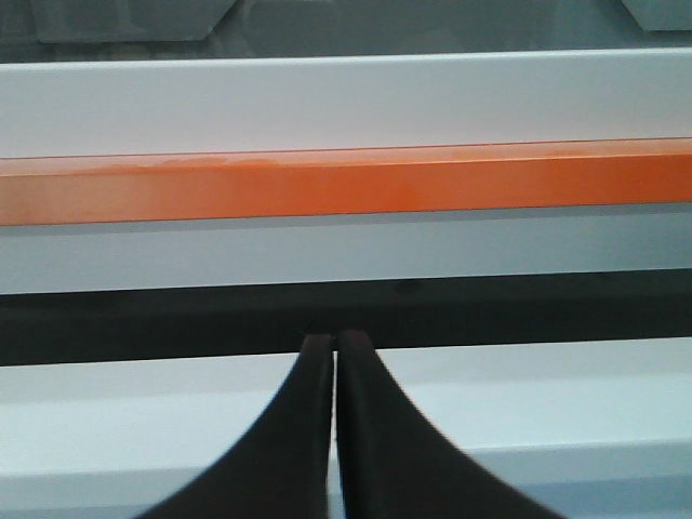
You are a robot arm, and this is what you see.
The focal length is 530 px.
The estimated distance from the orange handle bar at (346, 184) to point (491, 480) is 15.3 cm.
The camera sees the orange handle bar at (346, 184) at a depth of 20.9 cm.
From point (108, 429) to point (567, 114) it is 23.5 cm.
